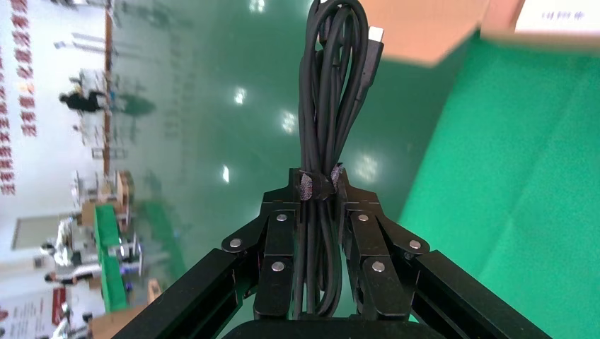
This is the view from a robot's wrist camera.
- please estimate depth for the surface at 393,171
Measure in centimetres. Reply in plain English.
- 43.0cm, roughly.
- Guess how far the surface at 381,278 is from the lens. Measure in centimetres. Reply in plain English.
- 8.9cm, roughly.
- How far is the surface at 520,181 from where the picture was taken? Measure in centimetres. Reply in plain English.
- The surface at 520,181 sits about 31.3cm away.
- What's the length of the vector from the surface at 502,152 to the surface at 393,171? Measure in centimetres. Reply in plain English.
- I'd say 13.7cm.
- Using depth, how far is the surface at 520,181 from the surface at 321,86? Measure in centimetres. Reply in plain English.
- Straight line: 27.8cm.
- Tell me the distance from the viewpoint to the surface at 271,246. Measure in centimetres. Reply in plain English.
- Roughly 10.4cm from the viewpoint.
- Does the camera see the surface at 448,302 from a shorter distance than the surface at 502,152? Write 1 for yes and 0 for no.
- 1
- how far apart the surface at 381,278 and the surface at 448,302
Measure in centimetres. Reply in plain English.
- Estimated: 2.2cm.
